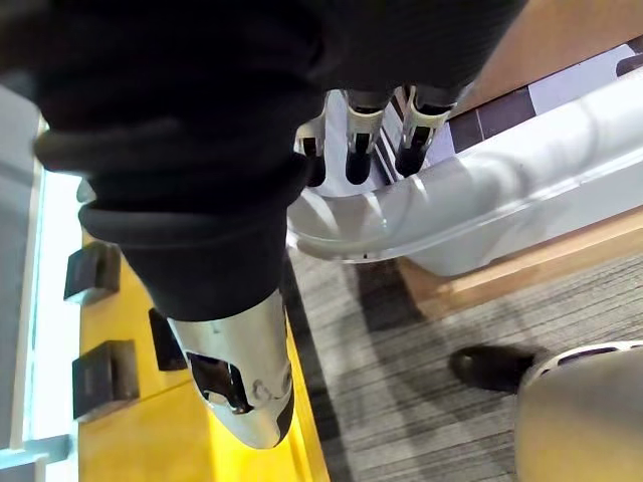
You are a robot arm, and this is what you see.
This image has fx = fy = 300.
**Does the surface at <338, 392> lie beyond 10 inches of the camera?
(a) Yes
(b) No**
a

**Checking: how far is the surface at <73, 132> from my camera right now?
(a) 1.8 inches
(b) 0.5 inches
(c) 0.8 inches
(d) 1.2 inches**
a

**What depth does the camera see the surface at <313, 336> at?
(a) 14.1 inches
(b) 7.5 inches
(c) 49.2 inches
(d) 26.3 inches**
d

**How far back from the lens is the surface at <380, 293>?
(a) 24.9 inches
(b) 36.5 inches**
a

